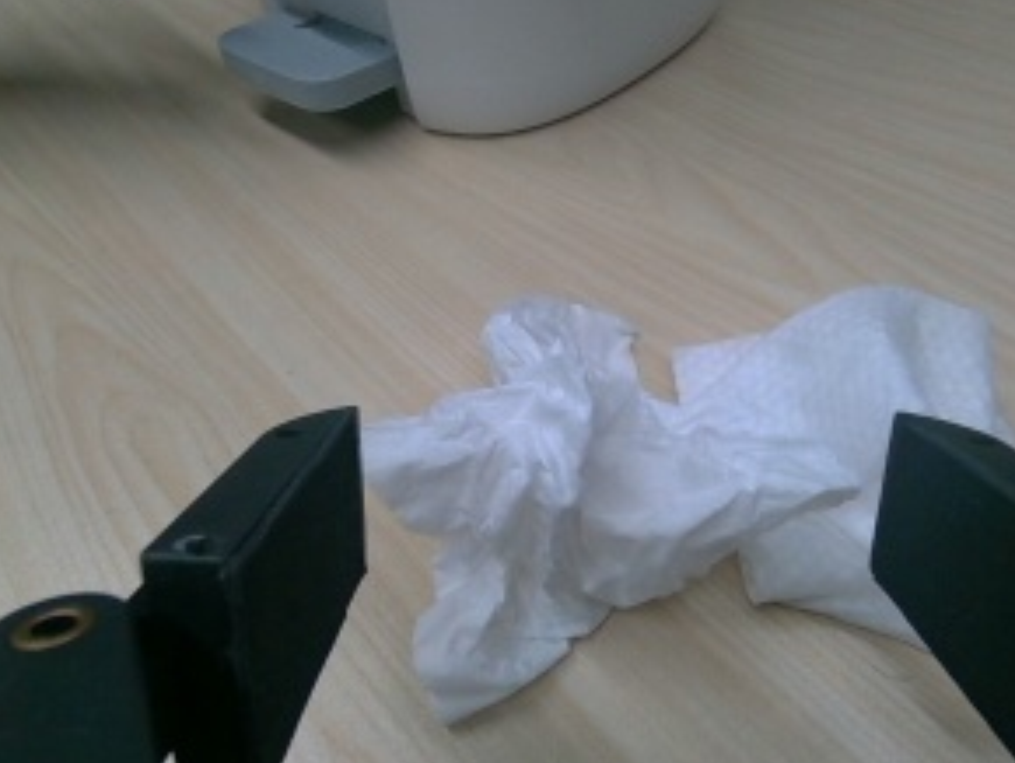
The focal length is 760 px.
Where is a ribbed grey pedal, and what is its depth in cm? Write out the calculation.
Location: (320, 64)
Edge pixels: (223, 50), (400, 76)
Span in pixels = sqrt((400 - 223)^2 + (76 - 50)^2) = 179 px
Actual span: about 6.5 cm
Depth = focal length * actual span / span in pixels = 760 * 6.5 / 179 = 27.6 cm
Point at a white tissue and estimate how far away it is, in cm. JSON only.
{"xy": [589, 488], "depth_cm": 13.6}
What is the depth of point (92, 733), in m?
0.051
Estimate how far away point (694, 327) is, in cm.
21.0
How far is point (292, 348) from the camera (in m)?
0.213
